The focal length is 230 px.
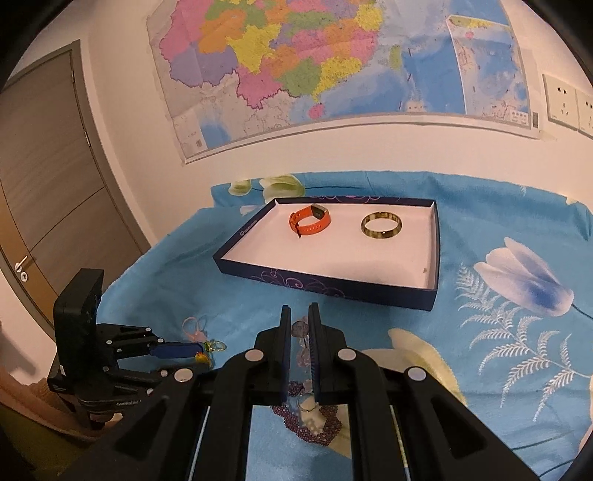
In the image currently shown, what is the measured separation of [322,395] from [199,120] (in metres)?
0.689

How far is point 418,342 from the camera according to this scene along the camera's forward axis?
0.573ft

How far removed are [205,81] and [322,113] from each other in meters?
0.339

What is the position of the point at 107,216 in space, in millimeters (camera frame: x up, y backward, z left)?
(231, -963, 1106)

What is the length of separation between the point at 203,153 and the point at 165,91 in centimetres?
27.8

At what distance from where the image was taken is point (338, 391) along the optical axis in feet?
0.216

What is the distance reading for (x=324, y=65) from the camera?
303 mm

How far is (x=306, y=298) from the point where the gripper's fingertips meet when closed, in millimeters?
130

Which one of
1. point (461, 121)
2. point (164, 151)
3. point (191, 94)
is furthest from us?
point (164, 151)

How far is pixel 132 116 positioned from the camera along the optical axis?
2.112 ft

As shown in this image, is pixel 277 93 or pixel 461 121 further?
pixel 277 93

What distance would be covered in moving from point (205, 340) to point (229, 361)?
0.195m

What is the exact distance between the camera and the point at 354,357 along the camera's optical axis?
3.01 inches

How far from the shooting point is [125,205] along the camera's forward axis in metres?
1.060

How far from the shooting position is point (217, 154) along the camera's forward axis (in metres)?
0.572

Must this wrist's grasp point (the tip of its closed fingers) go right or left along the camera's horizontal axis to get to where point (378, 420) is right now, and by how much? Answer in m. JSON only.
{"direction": "right", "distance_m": 0.021}

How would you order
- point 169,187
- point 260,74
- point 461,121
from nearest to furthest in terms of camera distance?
point 461,121 < point 260,74 < point 169,187

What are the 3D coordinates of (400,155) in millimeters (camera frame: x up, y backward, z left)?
(185, -358, -188)

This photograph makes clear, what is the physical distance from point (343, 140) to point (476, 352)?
16.04 inches

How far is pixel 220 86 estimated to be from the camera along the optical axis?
1.382ft

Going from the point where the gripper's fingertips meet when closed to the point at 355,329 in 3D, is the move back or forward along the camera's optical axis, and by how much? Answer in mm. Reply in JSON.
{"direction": "forward", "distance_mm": 80}

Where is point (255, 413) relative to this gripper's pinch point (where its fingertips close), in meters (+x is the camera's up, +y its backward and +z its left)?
(-0.102, -0.033, 0.038)

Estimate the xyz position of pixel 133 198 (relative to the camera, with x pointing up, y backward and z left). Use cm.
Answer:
(34.8, -108.5, 100.1)

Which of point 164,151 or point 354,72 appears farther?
point 164,151

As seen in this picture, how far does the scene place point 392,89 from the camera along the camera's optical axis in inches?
11.18

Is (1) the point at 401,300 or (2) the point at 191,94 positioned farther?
(2) the point at 191,94

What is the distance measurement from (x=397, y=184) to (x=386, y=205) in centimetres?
7.2
